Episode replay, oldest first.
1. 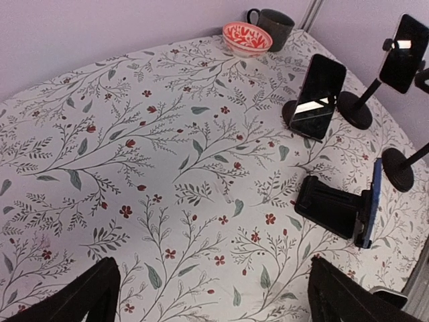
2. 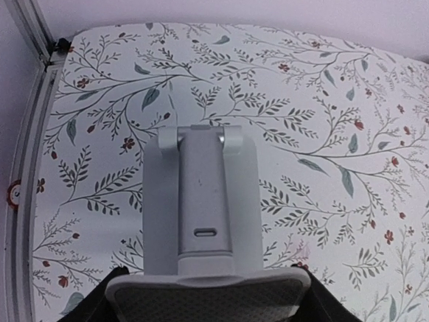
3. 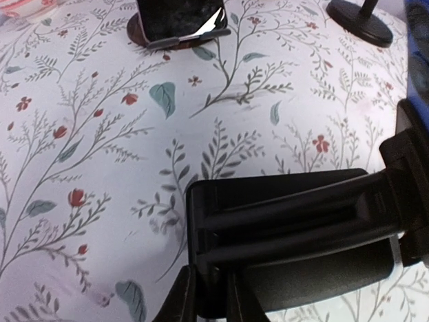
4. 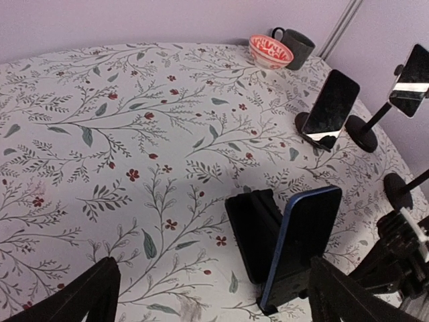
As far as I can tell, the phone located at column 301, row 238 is 187 millimeters from the camera.
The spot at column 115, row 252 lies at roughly 217 millimeters from the camera.
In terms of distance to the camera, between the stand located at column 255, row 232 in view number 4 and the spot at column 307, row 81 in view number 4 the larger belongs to the spot at column 307, row 81 in view number 4.
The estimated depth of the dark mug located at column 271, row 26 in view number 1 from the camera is 462 millimeters.
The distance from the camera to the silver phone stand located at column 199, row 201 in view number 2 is 104 millimeters.
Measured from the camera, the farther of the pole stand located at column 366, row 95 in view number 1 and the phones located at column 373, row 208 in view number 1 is the pole stand.
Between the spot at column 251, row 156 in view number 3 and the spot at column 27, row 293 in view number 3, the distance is 157 millimeters.
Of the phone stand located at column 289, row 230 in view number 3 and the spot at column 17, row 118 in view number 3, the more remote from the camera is the spot at column 17, row 118 in view number 3.
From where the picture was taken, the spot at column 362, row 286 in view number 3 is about 96 millimeters away.
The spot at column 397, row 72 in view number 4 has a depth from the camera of 328 millimeters.
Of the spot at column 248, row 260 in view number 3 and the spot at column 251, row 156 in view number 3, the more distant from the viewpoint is the spot at column 251, row 156 in view number 3.
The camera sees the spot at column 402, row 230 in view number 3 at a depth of 69 millimeters.
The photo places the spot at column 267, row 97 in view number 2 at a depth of 290 millimeters.
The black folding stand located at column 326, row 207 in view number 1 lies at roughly 325 millimeters from the camera.
